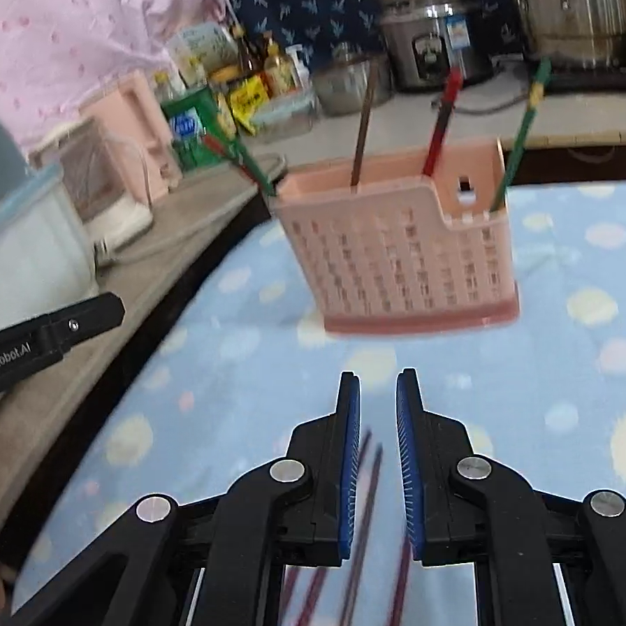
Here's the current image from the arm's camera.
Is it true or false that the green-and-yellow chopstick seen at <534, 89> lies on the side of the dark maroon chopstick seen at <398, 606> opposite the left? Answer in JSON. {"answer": "true"}
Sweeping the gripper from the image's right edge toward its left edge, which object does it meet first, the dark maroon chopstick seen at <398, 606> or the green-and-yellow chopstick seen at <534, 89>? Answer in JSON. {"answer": "the green-and-yellow chopstick"}
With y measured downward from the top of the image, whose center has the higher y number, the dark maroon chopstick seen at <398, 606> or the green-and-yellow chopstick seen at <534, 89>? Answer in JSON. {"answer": "the dark maroon chopstick"}
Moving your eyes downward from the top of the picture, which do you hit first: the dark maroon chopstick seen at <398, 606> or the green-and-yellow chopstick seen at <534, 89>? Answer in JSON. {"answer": "the green-and-yellow chopstick"}
